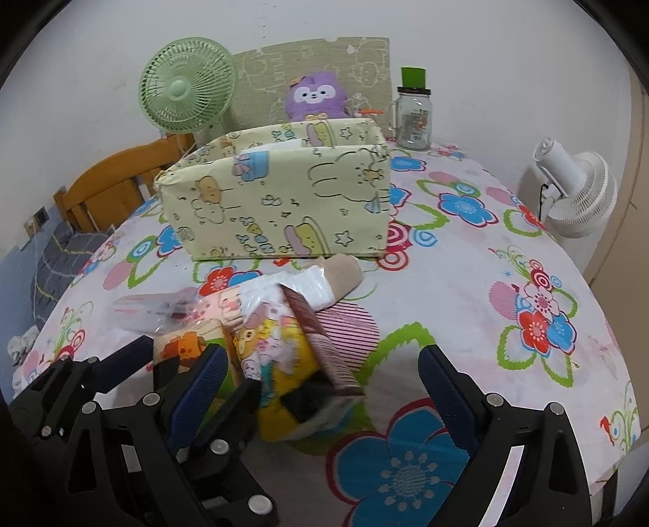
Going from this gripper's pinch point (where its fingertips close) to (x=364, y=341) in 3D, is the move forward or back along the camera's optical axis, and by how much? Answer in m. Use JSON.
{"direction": "forward", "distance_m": 0.029}

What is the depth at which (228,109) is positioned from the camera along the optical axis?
21.12 inches

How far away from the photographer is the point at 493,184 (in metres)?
0.326

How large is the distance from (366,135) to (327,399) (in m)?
0.279

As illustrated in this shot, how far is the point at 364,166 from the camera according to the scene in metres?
0.154

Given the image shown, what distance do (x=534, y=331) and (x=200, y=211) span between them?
0.287 metres

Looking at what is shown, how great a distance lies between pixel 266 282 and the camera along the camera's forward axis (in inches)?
6.64

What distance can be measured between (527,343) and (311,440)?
0.532 ft

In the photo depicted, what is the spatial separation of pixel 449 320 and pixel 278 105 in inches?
25.28

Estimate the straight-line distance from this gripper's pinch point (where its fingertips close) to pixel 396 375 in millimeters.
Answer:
49

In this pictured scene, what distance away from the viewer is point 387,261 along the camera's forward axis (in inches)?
8.31

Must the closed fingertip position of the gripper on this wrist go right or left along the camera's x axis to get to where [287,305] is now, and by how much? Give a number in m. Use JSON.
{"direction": "left", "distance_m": 0.020}

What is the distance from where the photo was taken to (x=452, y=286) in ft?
0.599

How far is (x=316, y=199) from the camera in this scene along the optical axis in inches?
6.98

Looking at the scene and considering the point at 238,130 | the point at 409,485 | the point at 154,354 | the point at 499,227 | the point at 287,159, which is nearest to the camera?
the point at 409,485

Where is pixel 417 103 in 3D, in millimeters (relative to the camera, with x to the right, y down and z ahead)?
(192, -353, 387)

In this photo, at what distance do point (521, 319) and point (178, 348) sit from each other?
0.787ft

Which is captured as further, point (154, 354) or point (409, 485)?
point (154, 354)

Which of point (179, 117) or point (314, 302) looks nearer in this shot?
point (314, 302)

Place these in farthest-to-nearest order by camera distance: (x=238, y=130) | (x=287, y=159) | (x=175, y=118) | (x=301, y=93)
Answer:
1. (x=238, y=130)
2. (x=301, y=93)
3. (x=175, y=118)
4. (x=287, y=159)

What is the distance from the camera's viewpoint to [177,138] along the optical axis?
21.52 inches

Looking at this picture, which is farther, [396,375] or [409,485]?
[396,375]

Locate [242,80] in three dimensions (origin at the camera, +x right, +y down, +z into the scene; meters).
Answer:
(-0.209, -0.518, 0.480)

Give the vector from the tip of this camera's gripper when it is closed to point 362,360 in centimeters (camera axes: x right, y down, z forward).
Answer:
(2.3, 1.5, 1.9)

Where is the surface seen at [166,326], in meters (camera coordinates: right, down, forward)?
(-0.117, 0.036, 0.160)

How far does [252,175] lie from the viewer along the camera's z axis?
0.165m

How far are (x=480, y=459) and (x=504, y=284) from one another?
18.2 centimetres
